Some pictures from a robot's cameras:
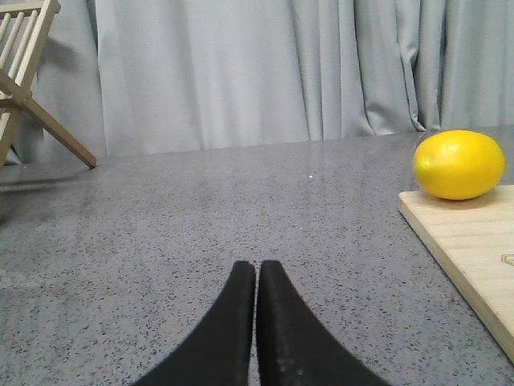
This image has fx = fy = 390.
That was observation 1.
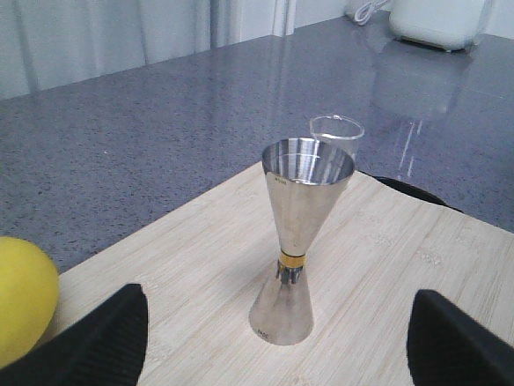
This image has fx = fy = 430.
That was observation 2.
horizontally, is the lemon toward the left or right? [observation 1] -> right
